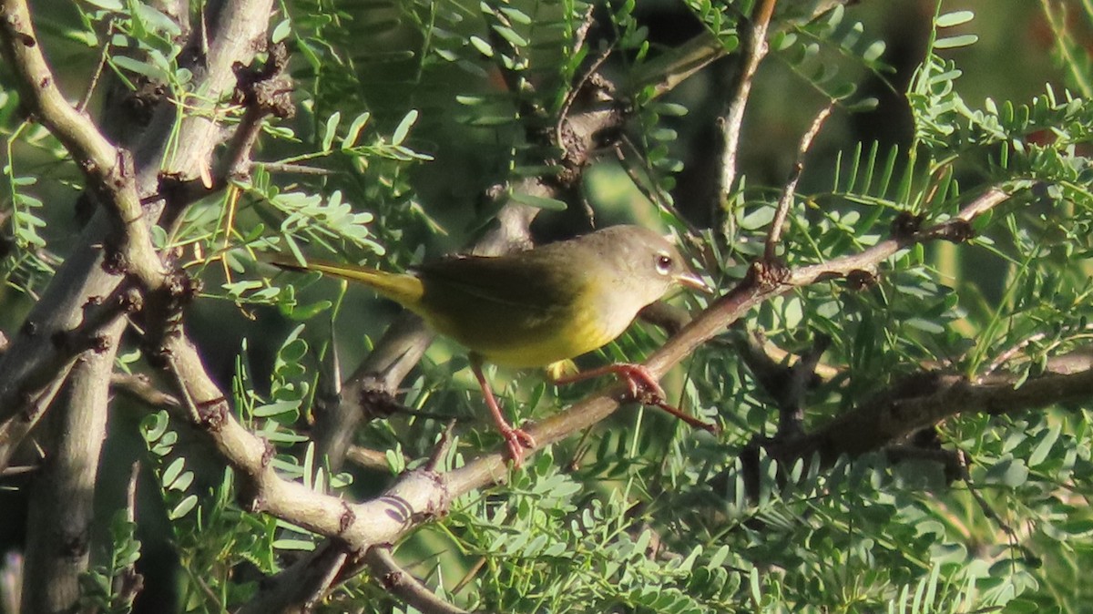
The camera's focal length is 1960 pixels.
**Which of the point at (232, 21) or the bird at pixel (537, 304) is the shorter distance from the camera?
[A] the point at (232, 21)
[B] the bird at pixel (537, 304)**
A

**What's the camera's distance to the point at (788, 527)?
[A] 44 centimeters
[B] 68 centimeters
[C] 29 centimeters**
A

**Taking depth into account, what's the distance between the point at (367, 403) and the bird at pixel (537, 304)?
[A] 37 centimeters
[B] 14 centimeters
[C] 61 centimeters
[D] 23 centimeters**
B

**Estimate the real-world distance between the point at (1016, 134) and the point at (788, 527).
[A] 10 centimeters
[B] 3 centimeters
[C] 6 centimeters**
A

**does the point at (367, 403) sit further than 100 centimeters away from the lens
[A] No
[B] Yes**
A

